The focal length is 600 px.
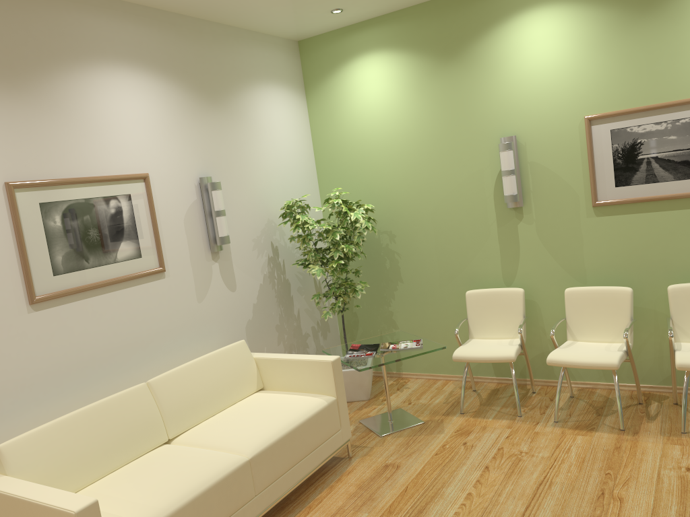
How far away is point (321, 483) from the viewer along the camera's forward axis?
12.9 ft

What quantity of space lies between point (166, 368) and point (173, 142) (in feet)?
5.36

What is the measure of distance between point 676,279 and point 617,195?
29.7 inches

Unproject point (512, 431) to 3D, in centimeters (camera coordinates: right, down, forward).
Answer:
(121, 125, 431)

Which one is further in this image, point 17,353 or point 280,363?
point 280,363

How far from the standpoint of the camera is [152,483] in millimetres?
3085

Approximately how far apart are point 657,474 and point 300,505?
2117 mm

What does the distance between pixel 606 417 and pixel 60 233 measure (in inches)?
153

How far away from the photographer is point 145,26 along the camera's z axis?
4211mm

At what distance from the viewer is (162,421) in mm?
3654

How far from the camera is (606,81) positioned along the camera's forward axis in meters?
4.45

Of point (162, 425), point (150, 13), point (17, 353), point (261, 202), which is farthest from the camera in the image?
point (261, 202)

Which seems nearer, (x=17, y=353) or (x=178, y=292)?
(x=17, y=353)

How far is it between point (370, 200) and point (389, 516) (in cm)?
302

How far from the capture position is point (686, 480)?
3.37m

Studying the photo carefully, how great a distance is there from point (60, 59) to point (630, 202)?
13.3ft

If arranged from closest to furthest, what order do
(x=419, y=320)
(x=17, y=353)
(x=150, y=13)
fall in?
(x=17, y=353)
(x=150, y=13)
(x=419, y=320)

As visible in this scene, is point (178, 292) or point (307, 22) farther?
point (307, 22)

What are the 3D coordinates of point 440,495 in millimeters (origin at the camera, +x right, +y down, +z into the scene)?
(570, 1420, 3571)

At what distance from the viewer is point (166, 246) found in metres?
4.26

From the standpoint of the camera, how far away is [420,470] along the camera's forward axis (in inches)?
154

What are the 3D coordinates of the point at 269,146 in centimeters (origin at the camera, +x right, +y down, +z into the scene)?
(-67, -100, 531)

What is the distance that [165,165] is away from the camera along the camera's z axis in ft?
14.1
